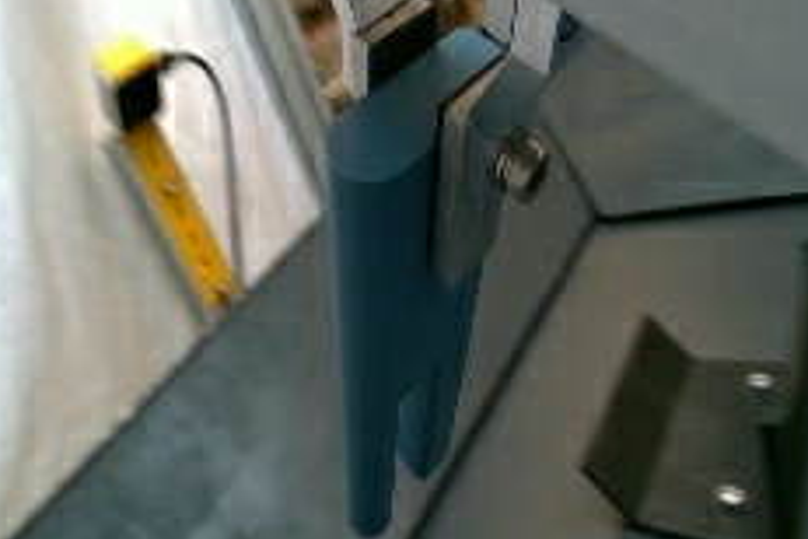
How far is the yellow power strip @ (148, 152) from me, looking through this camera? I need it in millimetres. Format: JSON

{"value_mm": 470}

